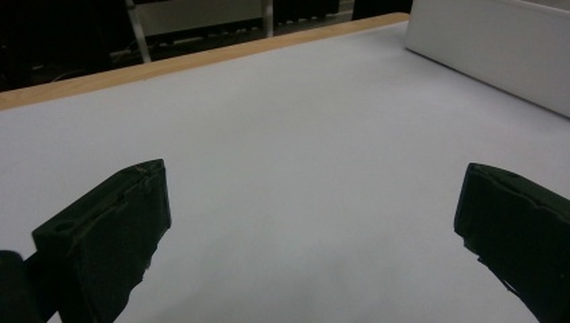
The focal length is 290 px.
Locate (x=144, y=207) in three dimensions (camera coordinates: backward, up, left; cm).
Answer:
(-7.5, -1.2, 3.6)

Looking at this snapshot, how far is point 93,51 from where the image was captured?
1.433 meters

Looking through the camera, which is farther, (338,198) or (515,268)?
(338,198)

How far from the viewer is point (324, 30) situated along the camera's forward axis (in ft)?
1.873

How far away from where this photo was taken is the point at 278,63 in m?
0.400

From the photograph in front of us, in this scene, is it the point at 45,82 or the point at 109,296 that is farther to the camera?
the point at 45,82

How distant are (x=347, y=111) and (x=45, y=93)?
372 mm

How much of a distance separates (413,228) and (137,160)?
228 mm

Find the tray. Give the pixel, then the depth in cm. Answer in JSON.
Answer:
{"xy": [490, 46], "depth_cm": 34.8}

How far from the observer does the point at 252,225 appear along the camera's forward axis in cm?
20.6

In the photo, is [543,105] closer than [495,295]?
No

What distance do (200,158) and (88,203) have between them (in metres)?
0.195

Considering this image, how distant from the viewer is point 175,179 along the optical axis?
0.236 meters

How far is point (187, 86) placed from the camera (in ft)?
1.140

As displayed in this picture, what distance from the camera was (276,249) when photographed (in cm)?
19.2

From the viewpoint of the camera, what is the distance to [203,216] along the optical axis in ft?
0.690

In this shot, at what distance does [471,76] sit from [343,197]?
0.287m

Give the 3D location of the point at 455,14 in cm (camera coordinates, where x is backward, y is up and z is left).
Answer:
(-36.8, 18.8, -21.6)
